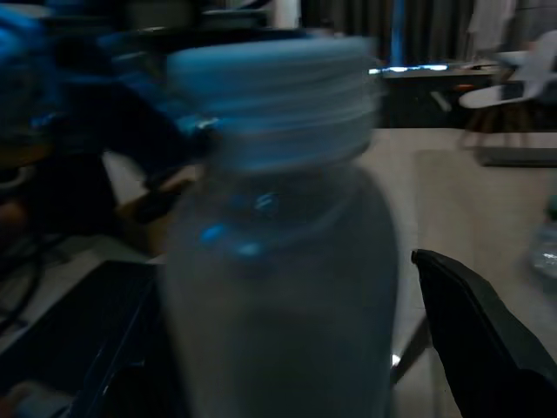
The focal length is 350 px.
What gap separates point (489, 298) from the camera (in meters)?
0.077

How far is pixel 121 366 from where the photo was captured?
6.2 cm

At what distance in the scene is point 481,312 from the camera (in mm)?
73

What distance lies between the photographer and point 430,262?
93 mm

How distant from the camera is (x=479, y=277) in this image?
8.4cm

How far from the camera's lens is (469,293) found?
0.078m

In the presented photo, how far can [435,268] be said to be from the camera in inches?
3.58

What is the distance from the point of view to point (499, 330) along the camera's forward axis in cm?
6.9

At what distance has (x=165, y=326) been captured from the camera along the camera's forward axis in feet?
0.250
